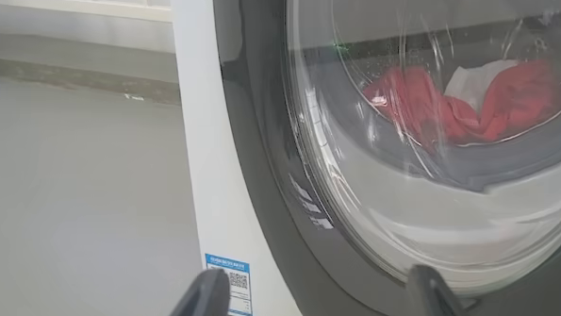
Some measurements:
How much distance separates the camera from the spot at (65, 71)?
133.0cm

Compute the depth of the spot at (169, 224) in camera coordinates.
87.0cm

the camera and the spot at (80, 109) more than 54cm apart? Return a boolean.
True

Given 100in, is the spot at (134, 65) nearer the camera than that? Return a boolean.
True

